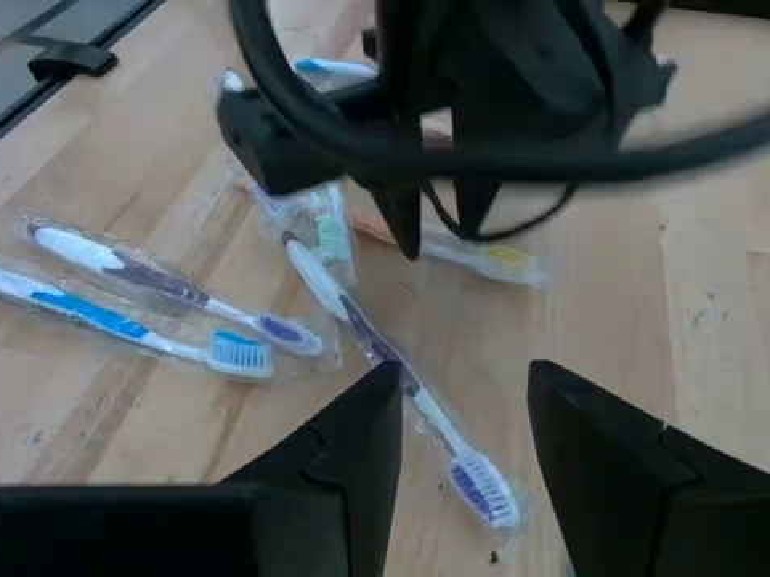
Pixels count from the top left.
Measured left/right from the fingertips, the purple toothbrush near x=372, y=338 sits 3 cm left.
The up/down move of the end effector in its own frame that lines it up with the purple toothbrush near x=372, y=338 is 5 cm down.
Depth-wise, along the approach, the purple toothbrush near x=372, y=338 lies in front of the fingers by 12 cm.
